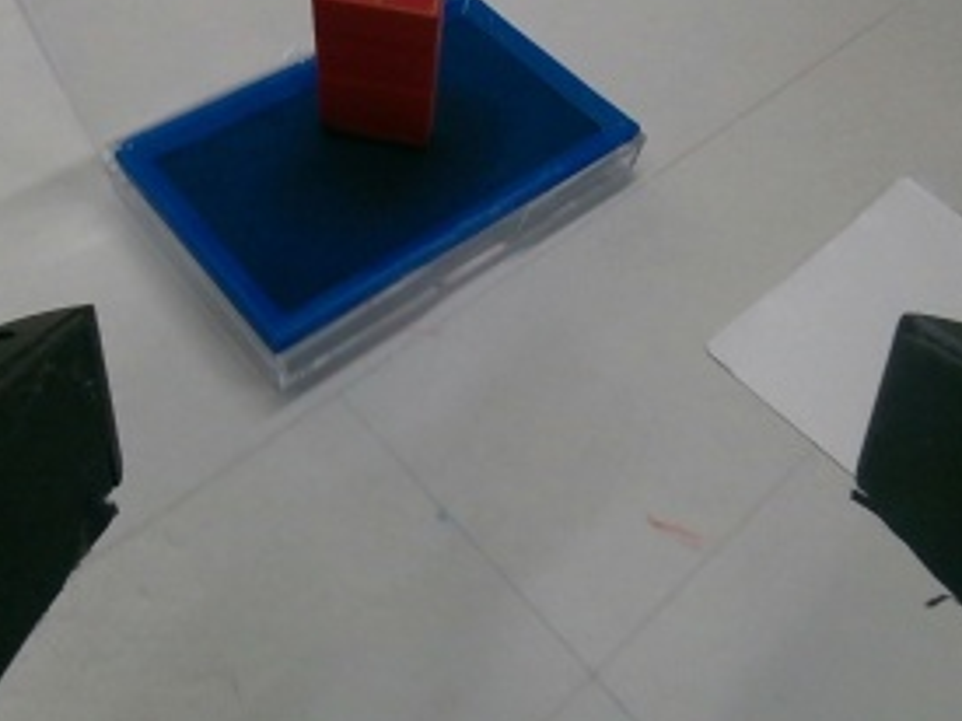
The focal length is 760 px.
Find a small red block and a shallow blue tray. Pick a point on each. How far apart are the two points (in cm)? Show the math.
Small red block: at (383, 57), depth ≈ 19.7 cm
Shallow blue tray: at (274, 250), depth ≈ 20.0 cm
Gap across the image ≈ 5.7 cm
Depth gap = 20.0 - 19.7 = 0.3 cm
Total distance = √(gap across the image² + depth gap²) = √(5.7² + 0.3²) = 5.7 cm
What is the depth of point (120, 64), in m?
0.250
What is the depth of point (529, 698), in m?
0.164
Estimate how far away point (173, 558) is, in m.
0.174
